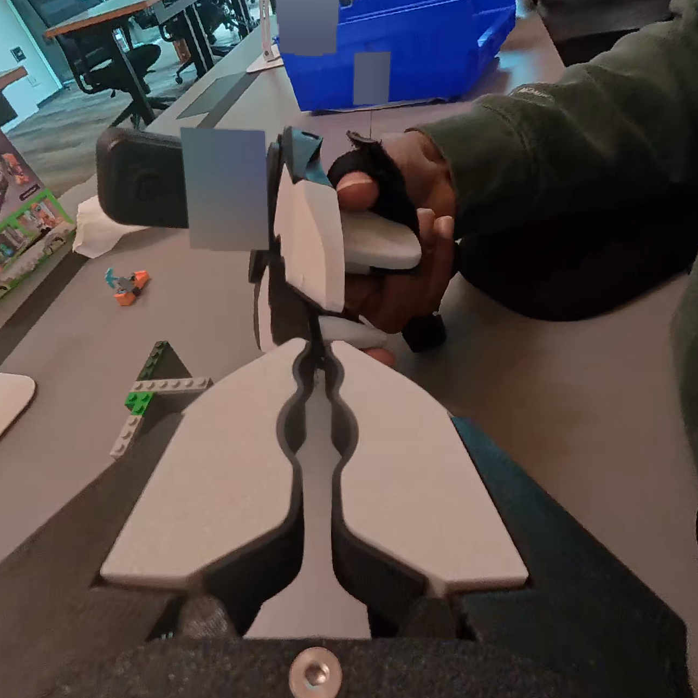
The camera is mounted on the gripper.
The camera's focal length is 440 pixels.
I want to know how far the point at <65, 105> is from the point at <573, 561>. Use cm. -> around 617.8cm
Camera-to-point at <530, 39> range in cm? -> around 72.8cm
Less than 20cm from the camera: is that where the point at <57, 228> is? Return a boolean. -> false
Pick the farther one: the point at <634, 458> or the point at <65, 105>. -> the point at <65, 105>
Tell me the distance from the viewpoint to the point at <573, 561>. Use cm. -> around 6.7cm
